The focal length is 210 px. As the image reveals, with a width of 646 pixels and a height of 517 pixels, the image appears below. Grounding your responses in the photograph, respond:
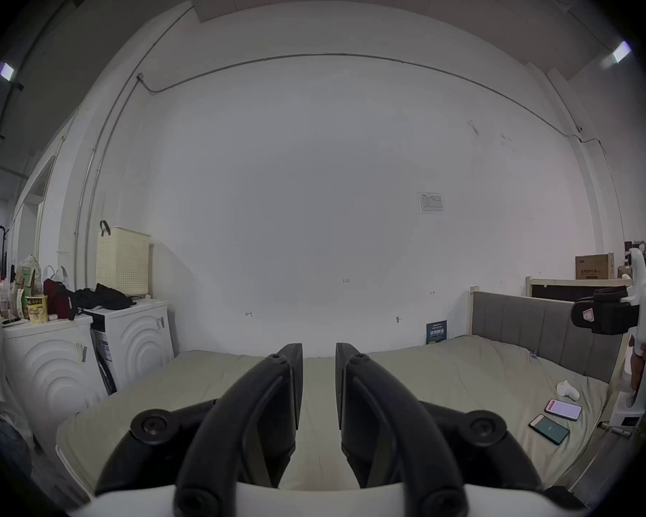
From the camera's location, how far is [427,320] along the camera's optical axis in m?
1.282

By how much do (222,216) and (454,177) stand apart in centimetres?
178.9

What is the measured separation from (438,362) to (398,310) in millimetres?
456

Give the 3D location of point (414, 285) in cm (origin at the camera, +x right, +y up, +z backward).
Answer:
(62.1, -18.1, -129.9)

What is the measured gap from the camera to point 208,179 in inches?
52.27

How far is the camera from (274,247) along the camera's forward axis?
1302 millimetres

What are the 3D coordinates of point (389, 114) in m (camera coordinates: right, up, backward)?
(0.559, 1.195, -1.383)

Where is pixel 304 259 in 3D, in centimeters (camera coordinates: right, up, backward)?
(-11.8, -0.4, -130.0)

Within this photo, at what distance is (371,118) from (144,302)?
2.117 metres

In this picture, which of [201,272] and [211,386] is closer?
[211,386]

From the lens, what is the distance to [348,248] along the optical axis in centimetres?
130.9

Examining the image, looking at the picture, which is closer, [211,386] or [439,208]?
[211,386]

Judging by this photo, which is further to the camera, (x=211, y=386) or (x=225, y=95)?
(x=225, y=95)

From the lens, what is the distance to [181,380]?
0.733m

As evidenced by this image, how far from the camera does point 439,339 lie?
1.271 m

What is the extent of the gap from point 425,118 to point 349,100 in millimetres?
680

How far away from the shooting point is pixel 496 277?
1303 millimetres

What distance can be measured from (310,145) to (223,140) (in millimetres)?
723

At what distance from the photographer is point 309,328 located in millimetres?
1266

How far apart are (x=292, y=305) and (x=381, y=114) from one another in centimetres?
162.8

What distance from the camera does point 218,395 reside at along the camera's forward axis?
0.679 meters
